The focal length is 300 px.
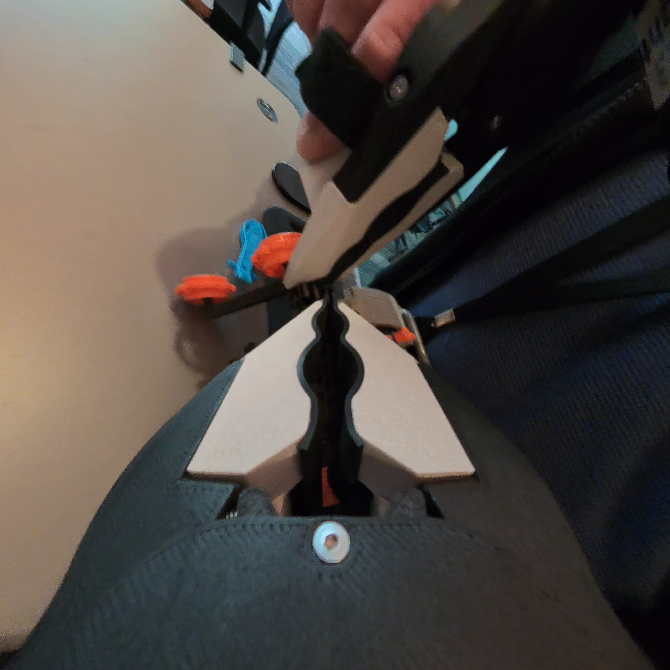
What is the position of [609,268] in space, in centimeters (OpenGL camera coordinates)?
(14.9, 3.6, -16.1)

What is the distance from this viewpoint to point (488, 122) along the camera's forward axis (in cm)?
11.2

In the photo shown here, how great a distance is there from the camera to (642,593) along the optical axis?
0.455 ft

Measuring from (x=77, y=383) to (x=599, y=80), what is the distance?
311mm

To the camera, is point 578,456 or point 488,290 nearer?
point 578,456

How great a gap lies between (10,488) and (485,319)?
26.7 cm

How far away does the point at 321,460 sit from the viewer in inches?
6.53

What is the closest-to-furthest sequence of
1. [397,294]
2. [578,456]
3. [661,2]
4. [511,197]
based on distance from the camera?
[661,2]
[578,456]
[511,197]
[397,294]

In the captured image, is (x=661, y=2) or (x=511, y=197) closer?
(x=661, y=2)

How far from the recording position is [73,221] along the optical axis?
186 mm

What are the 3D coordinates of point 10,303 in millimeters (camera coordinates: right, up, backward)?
(-167, 16, -151)

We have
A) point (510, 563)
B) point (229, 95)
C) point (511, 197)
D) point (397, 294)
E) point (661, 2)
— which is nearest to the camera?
point (510, 563)

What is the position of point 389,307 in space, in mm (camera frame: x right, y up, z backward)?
(34, 17, -183)

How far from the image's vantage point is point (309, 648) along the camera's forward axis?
3.9 cm

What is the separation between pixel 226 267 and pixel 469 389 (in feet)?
0.708

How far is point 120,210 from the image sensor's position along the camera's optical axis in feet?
0.690

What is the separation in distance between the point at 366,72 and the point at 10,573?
0.233 meters

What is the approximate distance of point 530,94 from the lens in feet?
0.357

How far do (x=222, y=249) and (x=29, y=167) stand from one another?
122 mm

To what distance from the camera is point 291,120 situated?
44.8 centimetres

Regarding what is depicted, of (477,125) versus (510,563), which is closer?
(510,563)

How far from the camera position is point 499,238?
0.209 m

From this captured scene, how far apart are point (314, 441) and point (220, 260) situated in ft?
0.725
